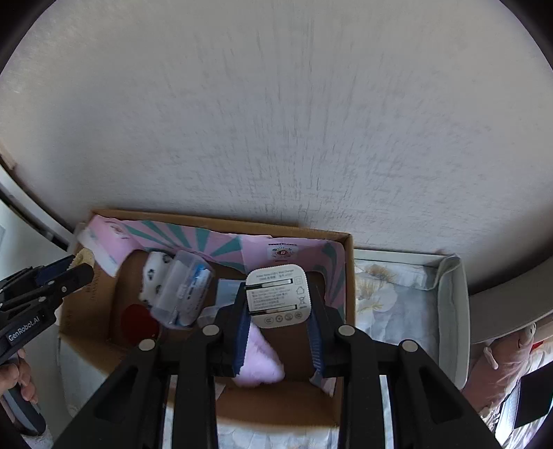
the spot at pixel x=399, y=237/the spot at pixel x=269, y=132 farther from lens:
spot at pixel x=399, y=237
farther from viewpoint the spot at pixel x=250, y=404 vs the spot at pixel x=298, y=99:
spot at pixel x=250, y=404
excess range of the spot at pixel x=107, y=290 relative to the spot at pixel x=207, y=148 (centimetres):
8
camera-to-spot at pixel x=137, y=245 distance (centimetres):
24
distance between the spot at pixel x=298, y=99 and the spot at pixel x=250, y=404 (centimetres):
22
